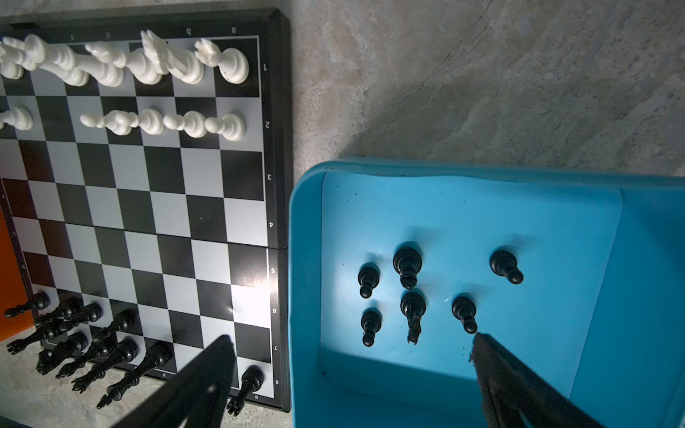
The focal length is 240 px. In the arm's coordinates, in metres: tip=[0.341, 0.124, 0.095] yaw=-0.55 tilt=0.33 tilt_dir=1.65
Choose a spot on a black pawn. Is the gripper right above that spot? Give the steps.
Black pawn: at (503, 260)
Where the gripper would land: (372, 259)
Gap right in the image ~ 0.083 m
Gap up in the image ~ 0.009 m
Image right, in the arm's axes = (cos(yaw), sin(yaw)) = (cos(-0.55), sin(-0.55)) = (0.853, -0.523)
Image up, in the arm's axes = (-sin(yaw), cos(yaw)) = (0.523, 0.853)
Move = gap right * image right + gap up * image up = 0.083 * (0.853, -0.523) + 0.009 * (0.523, 0.853) = (0.076, -0.036) m
Target = tip + move = (0.341, 0.124) + (0.076, -0.036) = (0.417, 0.088) m
Length of the move = sqrt(0.076**2 + (-0.036)**2) = 0.084 m
Lined up (within 0.02 m)? 0.084 >= 0.02, so no
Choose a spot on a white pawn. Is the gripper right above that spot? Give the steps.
White pawn: at (229, 125)
Where the gripper would land: (372, 259)
Gap right in the image ~ -0.089 m
Gap up in the image ~ 0.087 m
Image right, in the arm's axes = (cos(yaw), sin(yaw)) = (cos(-0.55), sin(-0.55)) = (0.853, -0.523)
Image up, in the arm's axes = (-sin(yaw), cos(yaw)) = (0.523, 0.853)
Move = gap right * image right + gap up * image up = -0.089 * (0.853, -0.523) + 0.087 * (0.523, 0.853) = (-0.030, 0.121) m
Target = tip + move = (0.341, 0.124) + (-0.030, 0.121) = (0.311, 0.245) m
Length of the move = sqrt((-0.030)**2 + 0.121**2) = 0.125 m
Lined up (within 0.02 m)? 0.125 >= 0.02, so no
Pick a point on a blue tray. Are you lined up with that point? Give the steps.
Blue tray: at (590, 321)
Where the gripper would land: (372, 259)
Gap right in the image ~ 0.143 m
Gap up in the image ~ -0.030 m
Image right, in the arm's axes = (cos(yaw), sin(yaw)) = (cos(-0.55), sin(-0.55)) = (0.853, -0.523)
Image up, in the arm's axes = (-sin(yaw), cos(yaw)) = (0.523, 0.853)
Move = gap right * image right + gap up * image up = 0.143 * (0.853, -0.523) + (-0.030) * (0.523, 0.853) = (0.106, -0.100) m
Target = tip + move = (0.341, 0.124) + (0.106, -0.100) = (0.447, 0.024) m
Length of the move = sqrt(0.106**2 + (-0.100)**2) = 0.146 m
Lined up (within 0.02 m)? 0.146 >= 0.02, so no
